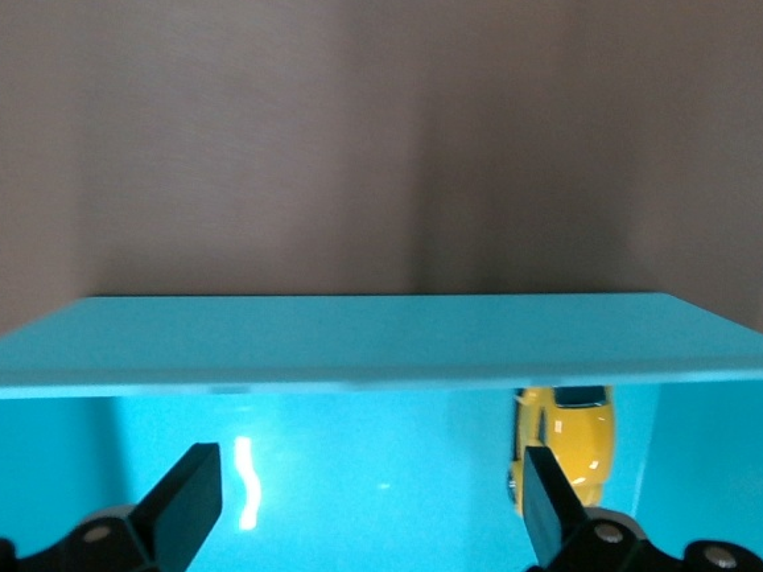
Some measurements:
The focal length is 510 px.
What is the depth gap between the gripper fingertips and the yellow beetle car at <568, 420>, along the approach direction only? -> 2.9 in
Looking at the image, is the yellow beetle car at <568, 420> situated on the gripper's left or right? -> right
